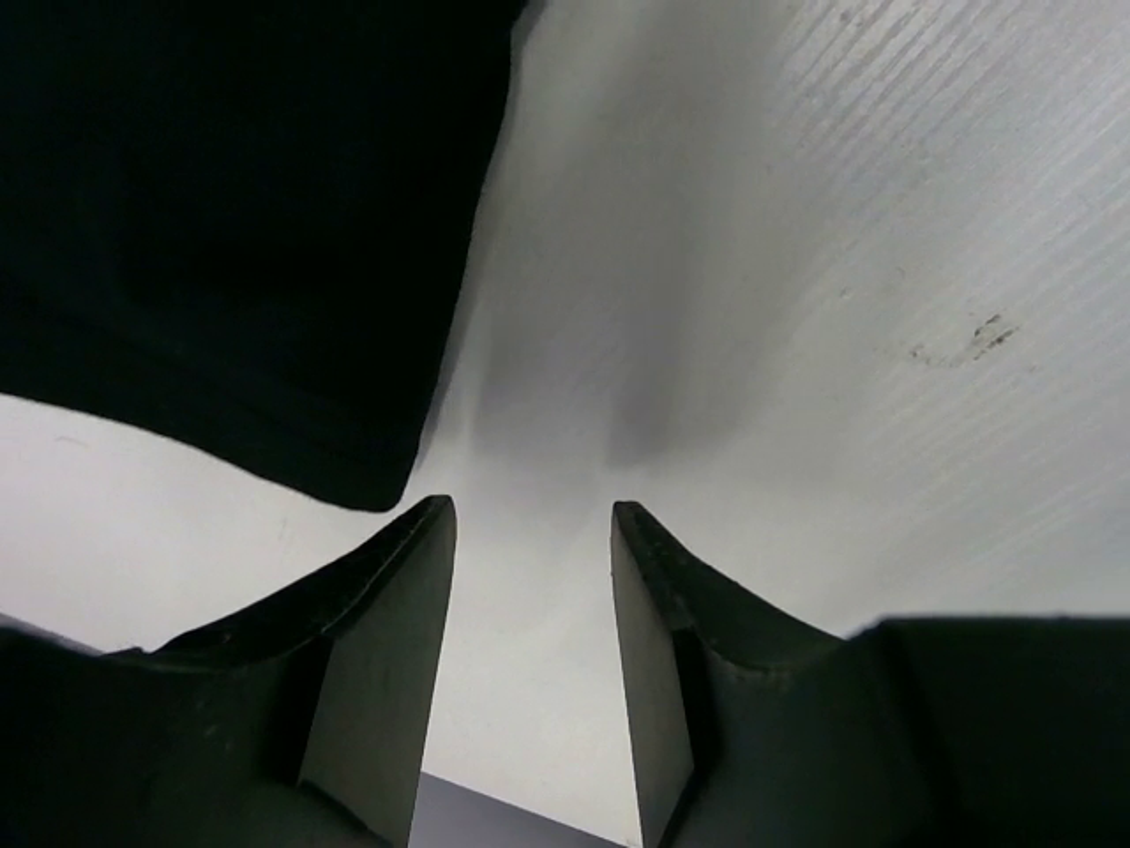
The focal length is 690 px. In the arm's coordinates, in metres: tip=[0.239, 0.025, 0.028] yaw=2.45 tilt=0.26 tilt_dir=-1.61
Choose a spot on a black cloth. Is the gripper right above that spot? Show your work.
Black cloth: pixel (241, 184)
Where the gripper would land: (546, 460)
Error right in the picture ~ -0.051 m
Error up in the picture ~ 0.067 m
Picture right, in the arm's axes = (cos(yaw), sin(yaw)) = (cos(2.45), sin(2.45)) = (-0.770, 0.638)
Picture up, in the arm's axes = (-sin(yaw), cos(yaw)) = (-0.638, -0.770)
Move = error right * picture right + error up * picture up = -0.051 * (-0.770, 0.638) + 0.067 * (-0.638, -0.770) = (-0.003, -0.084) m
New position = tip + move = (0.239, 0.025) + (-0.003, -0.084) = (0.236, -0.059) m
Length of the move = sqrt((-0.003)**2 + (-0.084)**2) = 0.084 m
Lined up (within 0.02 m)? 0.084 >= 0.02, so no
